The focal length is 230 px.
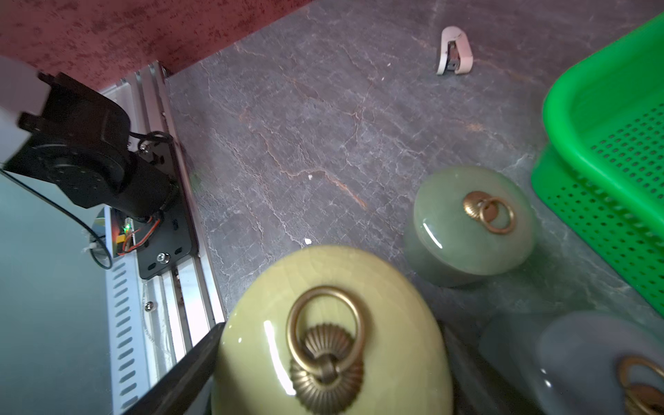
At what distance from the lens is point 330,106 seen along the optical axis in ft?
1.15

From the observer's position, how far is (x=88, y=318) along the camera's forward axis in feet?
0.92

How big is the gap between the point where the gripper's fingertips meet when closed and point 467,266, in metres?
0.11

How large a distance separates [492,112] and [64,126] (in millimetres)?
445

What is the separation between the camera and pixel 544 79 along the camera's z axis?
1.013ft

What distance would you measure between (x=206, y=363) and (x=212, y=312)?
0.720ft

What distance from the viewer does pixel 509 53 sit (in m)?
0.34

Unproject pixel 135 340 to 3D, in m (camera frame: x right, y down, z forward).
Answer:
(-0.216, 0.143, 0.262)

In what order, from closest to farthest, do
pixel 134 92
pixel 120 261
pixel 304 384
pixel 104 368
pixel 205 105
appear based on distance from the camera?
1. pixel 304 384
2. pixel 104 368
3. pixel 120 261
4. pixel 205 105
5. pixel 134 92

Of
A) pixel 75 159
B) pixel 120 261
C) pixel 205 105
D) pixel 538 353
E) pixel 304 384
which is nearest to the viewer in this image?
pixel 304 384

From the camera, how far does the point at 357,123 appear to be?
33.1 centimetres

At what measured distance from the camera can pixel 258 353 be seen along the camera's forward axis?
7.3 centimetres

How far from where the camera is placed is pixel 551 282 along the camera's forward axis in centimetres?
21.9

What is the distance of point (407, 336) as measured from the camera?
7.3 centimetres

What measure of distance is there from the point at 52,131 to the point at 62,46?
394 mm

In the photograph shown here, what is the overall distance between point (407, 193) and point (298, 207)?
134 mm

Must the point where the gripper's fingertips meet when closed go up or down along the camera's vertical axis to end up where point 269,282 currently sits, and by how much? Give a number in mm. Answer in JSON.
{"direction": "up", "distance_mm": 24}

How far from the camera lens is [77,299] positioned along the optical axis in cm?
29.4

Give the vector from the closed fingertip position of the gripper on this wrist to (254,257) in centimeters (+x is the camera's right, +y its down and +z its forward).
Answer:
(-8.8, 0.8, 18.3)

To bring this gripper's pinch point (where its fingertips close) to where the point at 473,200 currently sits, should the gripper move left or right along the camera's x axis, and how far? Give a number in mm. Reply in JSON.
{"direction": "right", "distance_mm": 103}

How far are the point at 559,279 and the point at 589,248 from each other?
4.4 centimetres

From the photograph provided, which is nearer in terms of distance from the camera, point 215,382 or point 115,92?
point 215,382

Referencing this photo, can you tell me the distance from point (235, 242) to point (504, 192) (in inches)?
10.90

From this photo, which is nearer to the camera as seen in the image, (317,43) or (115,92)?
(317,43)

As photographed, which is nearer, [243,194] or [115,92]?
[243,194]

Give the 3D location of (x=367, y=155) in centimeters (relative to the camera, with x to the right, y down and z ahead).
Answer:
(5.3, -6.0, 30.8)

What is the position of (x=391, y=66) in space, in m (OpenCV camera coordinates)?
(0.101, -0.200, 0.364)
